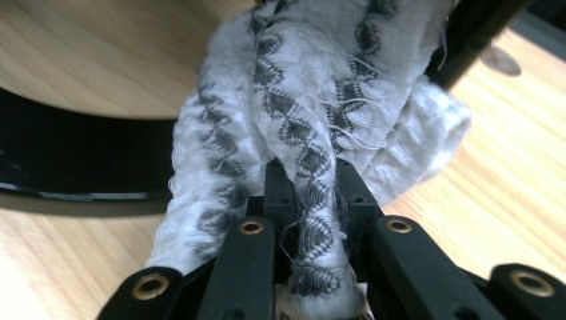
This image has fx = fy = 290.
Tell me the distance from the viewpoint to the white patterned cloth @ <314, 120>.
about 8.1 cm

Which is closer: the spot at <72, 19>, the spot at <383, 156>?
the spot at <383, 156>

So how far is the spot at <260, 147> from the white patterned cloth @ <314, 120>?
about 1.9 cm

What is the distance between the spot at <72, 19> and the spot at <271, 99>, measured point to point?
about 14.9 cm

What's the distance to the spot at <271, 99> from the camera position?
about 8.4 cm

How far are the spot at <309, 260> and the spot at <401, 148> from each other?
about 4.8 cm

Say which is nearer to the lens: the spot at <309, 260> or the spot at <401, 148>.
the spot at <309, 260>

